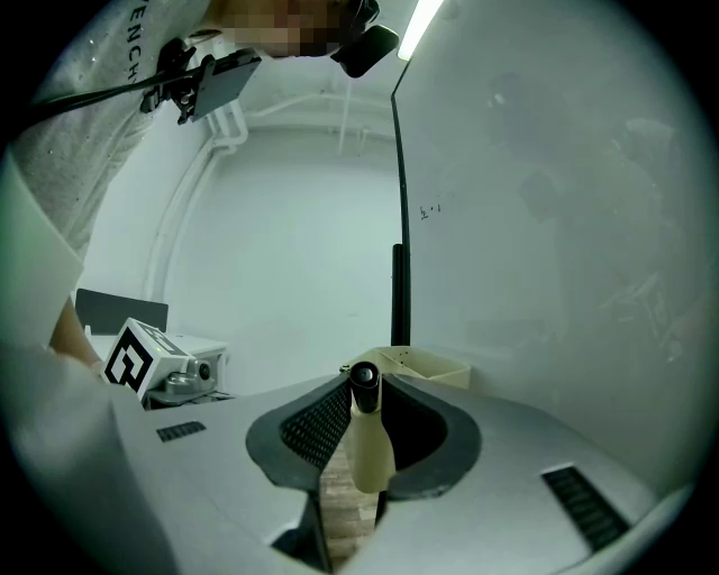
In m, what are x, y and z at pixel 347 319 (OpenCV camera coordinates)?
(-0.138, 0.312, 1.576)

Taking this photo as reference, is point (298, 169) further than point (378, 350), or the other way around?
point (298, 169)

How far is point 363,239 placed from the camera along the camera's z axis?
1724 millimetres

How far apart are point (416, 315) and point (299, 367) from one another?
1.534 meters

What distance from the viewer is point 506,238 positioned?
112mm

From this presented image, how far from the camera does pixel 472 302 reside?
5.63 inches

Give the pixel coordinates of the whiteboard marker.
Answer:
[366, 443]

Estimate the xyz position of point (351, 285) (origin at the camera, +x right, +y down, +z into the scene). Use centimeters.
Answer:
(-10.9, -0.5, 162.8)

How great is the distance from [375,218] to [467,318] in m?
1.818

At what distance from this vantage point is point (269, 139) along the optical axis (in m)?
1.678

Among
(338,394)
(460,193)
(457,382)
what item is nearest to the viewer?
(338,394)

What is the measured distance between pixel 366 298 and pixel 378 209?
1004 mm

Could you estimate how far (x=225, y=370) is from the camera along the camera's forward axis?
4.078 feet

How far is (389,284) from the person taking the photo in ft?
5.566

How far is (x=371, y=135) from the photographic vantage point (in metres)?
1.865

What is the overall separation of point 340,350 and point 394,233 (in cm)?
134.0

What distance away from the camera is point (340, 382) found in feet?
0.300

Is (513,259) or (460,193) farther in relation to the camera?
(460,193)
